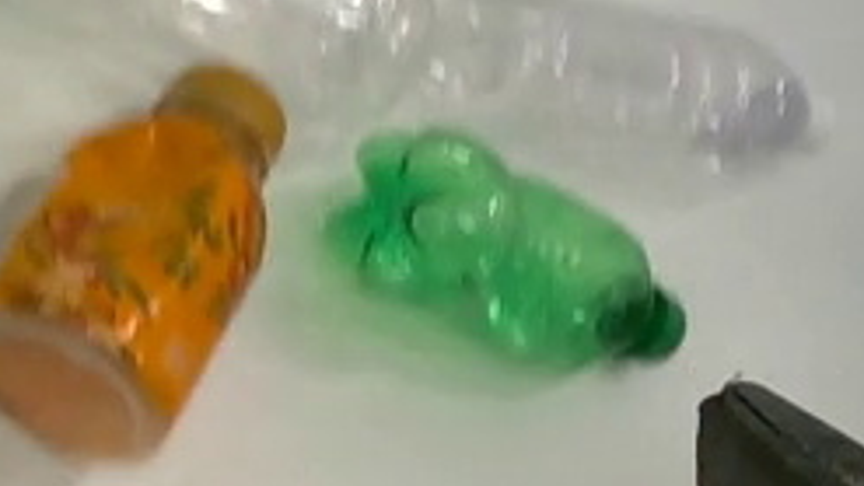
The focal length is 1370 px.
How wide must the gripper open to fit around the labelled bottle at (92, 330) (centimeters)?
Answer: 6.0 cm
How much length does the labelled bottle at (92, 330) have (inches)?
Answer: 4.8 in
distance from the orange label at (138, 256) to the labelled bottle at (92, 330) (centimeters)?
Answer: 2.7 cm
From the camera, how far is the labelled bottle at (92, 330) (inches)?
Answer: 13.3 in
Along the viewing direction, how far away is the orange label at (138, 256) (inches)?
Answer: 14.1 in
